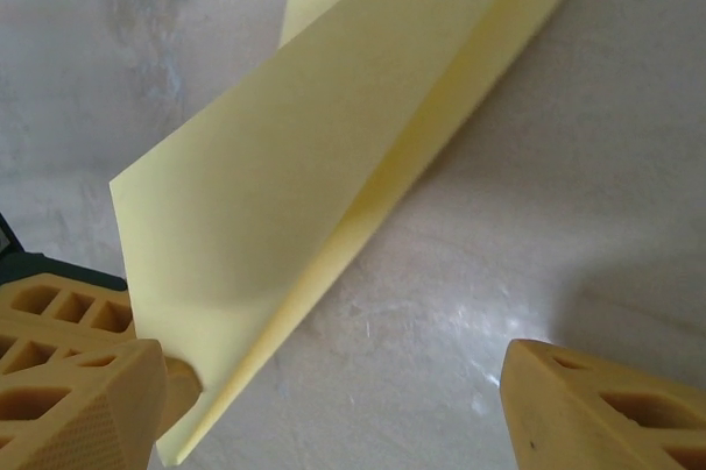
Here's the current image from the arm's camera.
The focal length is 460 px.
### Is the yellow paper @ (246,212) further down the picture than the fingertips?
no

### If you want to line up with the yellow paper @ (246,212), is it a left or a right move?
left

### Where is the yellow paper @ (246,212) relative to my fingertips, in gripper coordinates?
0.7 inches left; 1.0 inches up; 0.6 inches forward

